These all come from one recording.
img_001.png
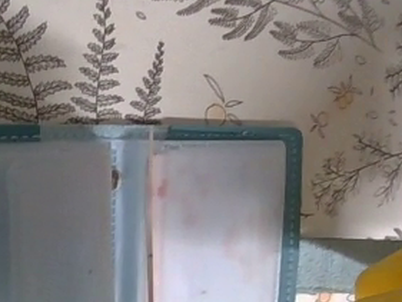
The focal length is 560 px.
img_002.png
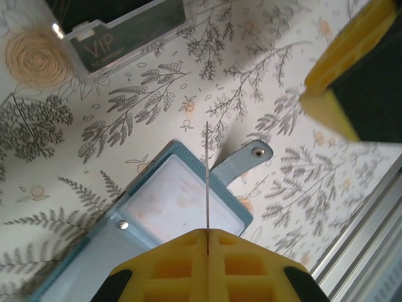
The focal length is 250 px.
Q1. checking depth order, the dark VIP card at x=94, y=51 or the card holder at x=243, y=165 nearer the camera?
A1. The dark VIP card is the nearer one.

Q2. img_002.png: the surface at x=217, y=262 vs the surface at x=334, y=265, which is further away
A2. I'd go with the surface at x=334, y=265.

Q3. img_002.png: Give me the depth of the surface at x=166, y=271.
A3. I'd say 7 cm.

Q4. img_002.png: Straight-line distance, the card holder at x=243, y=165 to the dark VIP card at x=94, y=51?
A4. About 14 cm, straight-line.

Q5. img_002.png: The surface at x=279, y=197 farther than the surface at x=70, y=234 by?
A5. by 7 cm

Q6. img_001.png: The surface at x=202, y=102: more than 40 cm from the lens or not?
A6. nope

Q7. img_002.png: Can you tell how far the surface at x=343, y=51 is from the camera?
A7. That's 14 cm.

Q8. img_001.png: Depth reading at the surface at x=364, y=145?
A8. The depth is 23 cm.

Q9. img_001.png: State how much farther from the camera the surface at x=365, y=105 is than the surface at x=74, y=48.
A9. by 8 cm

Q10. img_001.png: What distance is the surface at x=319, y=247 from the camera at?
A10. Roughly 21 cm from the viewpoint.

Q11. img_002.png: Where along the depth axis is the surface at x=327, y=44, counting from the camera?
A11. 26 cm, roughly.

